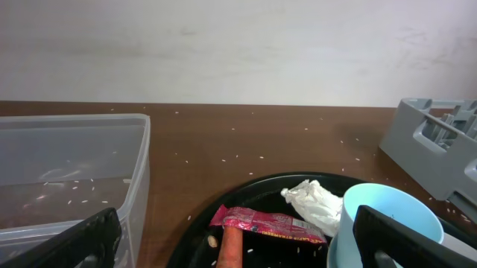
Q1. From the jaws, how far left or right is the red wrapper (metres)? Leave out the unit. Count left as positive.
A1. -0.03

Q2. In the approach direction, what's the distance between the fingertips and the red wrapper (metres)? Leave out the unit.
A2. 0.13

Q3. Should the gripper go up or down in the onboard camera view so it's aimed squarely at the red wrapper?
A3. down

